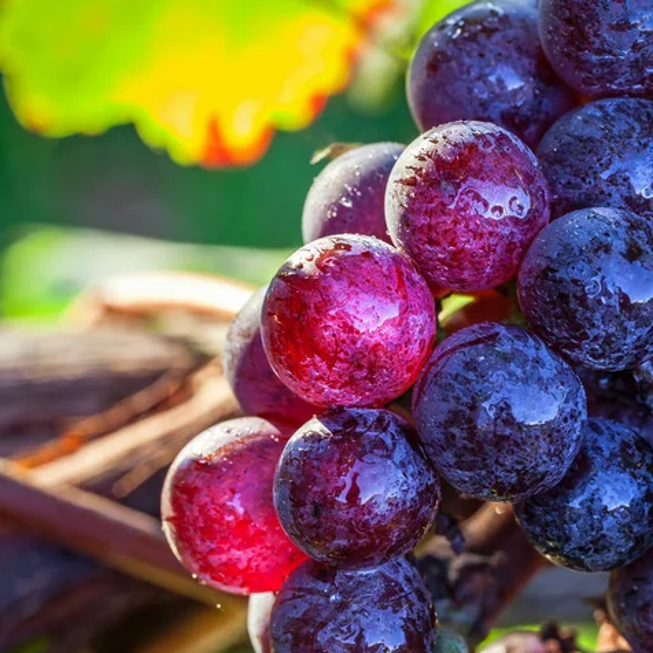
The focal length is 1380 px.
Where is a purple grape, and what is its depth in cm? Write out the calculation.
Pixel: (498, 412)
Edge pixels: (454, 334), (543, 490)
Size in pixels = √((543 - 454)² + (490 - 334)²) = 180 px
Actual size ≈ 1.7 cm
Distance from the camera = focal length × actual size / size in pixels = 1380 × 1.7 / 180 = 13.0 cm
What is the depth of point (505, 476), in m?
0.13
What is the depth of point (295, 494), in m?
0.13
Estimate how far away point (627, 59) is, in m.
0.14
